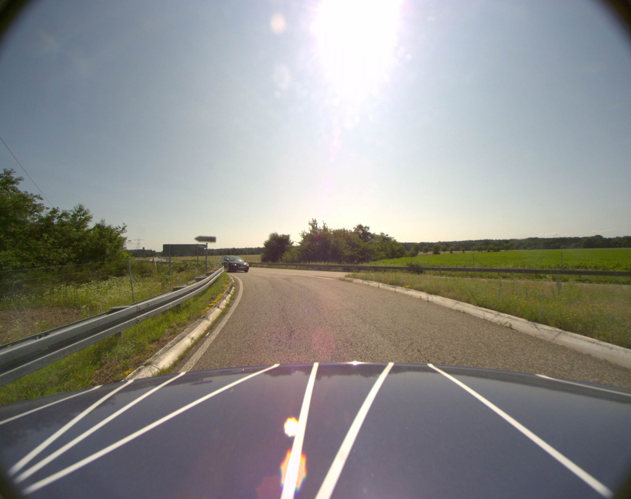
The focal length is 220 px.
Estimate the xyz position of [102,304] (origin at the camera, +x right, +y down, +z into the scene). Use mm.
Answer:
(-8351, 2032, 8618)

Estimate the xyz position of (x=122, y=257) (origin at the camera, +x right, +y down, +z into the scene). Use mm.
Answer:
(-15477, 419, 17630)

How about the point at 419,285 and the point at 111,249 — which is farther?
the point at 111,249

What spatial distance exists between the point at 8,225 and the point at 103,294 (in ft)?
23.3

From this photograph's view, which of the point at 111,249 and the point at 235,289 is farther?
the point at 111,249

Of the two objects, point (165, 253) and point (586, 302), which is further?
point (165, 253)

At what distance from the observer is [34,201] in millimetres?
14536

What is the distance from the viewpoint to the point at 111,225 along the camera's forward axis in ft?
56.7

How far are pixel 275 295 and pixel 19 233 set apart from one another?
16163 millimetres

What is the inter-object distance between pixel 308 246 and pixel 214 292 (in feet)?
100

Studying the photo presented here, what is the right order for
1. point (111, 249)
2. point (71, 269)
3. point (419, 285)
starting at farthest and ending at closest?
1. point (111, 249)
2. point (71, 269)
3. point (419, 285)

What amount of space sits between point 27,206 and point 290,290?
1540cm

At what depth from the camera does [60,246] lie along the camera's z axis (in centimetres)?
1490

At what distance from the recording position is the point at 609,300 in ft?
20.2

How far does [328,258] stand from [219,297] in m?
28.8

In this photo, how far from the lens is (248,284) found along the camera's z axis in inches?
451

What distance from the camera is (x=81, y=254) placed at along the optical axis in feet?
51.0

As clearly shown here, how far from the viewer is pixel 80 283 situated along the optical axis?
13.6 meters

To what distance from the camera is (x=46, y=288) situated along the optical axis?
11.4 metres

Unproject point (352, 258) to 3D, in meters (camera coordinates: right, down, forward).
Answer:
(6.36, 1.17, 38.99)

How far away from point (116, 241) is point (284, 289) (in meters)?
16.8

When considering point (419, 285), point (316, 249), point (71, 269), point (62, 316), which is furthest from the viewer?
point (316, 249)

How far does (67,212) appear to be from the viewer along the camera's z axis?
49.0 ft
